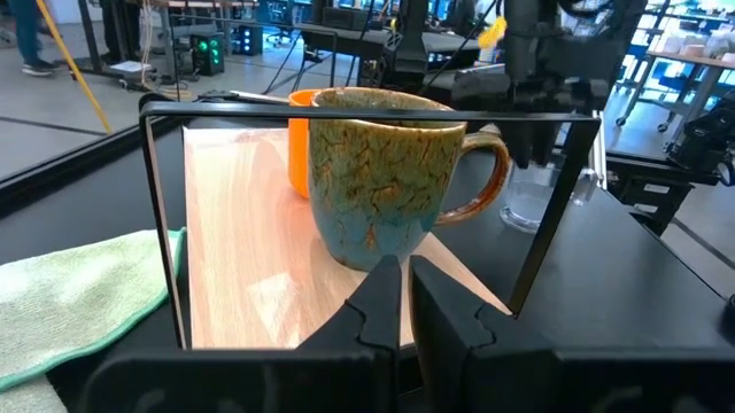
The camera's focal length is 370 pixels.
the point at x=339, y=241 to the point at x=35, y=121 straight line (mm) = 3424
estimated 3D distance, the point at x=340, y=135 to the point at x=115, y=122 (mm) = 3284
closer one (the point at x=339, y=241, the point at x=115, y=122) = point at x=339, y=241
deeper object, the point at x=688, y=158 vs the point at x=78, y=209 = point at x=688, y=158
